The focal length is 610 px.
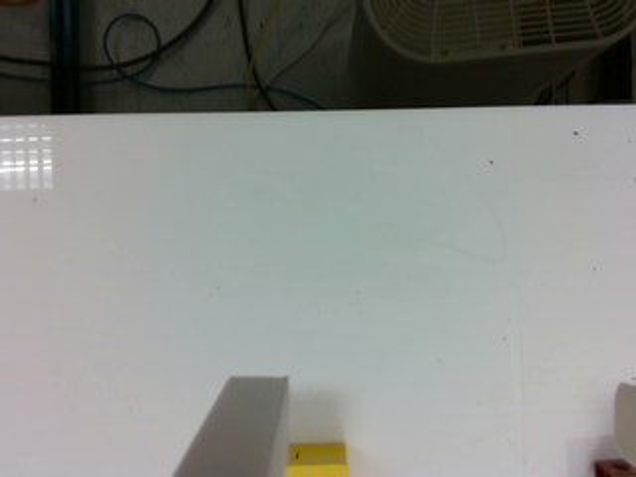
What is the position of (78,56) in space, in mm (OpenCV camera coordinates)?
(-497, -372, 1267)

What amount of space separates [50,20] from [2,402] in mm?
1135

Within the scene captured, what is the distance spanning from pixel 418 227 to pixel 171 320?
141 mm

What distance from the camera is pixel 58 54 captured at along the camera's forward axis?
1251mm

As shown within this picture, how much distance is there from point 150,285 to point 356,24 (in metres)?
0.719

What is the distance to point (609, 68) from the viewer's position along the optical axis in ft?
4.246

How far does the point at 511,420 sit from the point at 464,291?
7.3 cm

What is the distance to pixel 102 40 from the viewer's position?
4.164ft

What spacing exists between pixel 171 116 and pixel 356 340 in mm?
156

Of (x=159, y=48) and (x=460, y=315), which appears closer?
(x=460, y=315)

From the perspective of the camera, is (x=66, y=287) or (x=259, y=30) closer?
(x=66, y=287)

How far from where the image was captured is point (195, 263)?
32.6cm

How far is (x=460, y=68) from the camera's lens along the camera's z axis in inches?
34.78

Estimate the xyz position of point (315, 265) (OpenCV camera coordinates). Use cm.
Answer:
(-0.2, 1.5, 32.6)

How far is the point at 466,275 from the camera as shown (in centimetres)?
32.6

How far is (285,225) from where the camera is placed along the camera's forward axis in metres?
0.326

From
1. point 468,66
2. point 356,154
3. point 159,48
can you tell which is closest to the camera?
point 356,154

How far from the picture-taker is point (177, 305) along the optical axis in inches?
12.86

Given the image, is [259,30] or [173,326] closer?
[173,326]

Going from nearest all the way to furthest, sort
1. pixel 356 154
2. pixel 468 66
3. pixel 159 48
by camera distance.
pixel 356 154 < pixel 468 66 < pixel 159 48

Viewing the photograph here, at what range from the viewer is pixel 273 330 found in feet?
1.071

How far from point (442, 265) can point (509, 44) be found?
627mm

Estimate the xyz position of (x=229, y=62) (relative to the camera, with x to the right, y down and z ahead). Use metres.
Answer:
(-0.187, -0.362, 1.270)
